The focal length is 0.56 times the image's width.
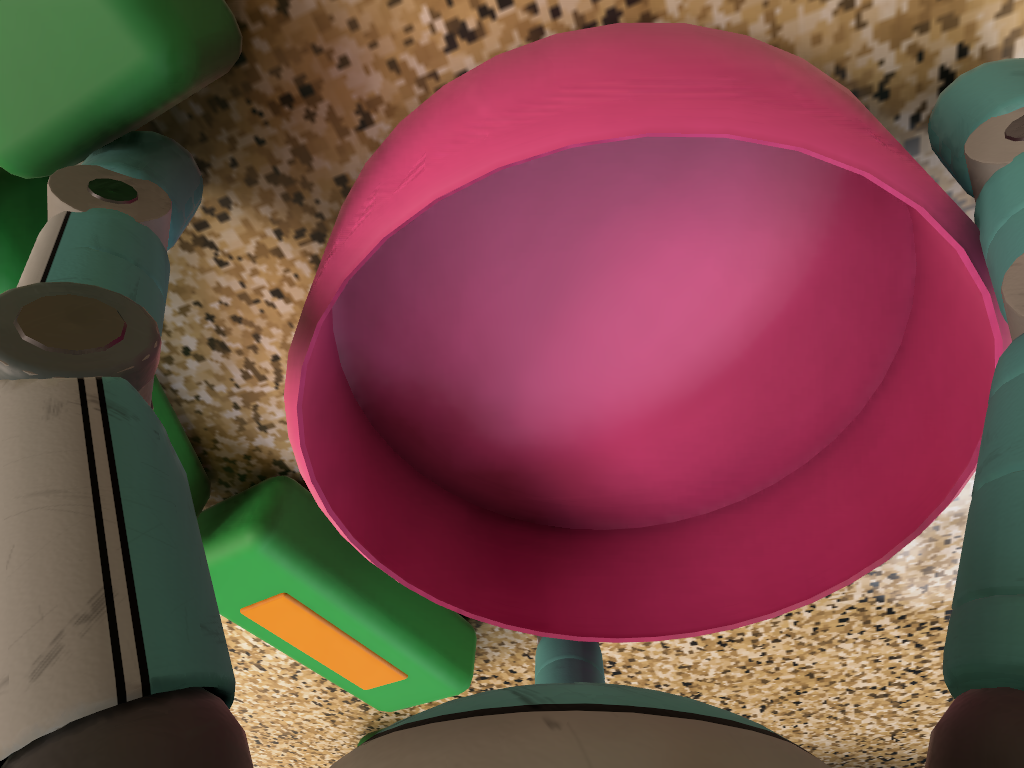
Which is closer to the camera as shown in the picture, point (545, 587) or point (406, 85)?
point (406, 85)

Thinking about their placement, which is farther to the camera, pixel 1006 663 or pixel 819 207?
pixel 819 207

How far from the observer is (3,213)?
134 mm

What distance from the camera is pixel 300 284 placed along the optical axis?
170mm

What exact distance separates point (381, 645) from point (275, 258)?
0.154 m

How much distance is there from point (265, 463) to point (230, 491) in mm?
24

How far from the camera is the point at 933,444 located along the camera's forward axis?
14.8 centimetres

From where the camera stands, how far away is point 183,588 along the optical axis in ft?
0.219

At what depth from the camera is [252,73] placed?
0.136 m

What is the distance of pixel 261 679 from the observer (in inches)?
12.91

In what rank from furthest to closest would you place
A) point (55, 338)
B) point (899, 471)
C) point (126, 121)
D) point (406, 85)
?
point (899, 471) > point (406, 85) > point (126, 121) > point (55, 338)

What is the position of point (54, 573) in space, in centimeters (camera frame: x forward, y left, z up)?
(6.1, 4.7, -2.0)

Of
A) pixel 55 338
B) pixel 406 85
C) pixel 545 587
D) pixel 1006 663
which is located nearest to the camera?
pixel 1006 663

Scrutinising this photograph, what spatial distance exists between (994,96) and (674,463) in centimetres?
12.9

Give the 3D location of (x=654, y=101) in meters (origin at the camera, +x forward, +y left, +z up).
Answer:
(0.090, -0.022, 0.043)

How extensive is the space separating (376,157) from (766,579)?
0.539 feet

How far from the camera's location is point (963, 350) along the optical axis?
133mm

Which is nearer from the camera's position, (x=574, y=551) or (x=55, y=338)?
(x=55, y=338)

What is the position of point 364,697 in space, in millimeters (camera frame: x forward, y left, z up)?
(261, 66, -139)

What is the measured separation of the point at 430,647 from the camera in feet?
0.799

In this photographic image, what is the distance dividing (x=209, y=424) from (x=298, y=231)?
0.287 feet

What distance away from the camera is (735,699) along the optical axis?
31.8cm

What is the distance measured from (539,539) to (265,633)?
11.4 centimetres
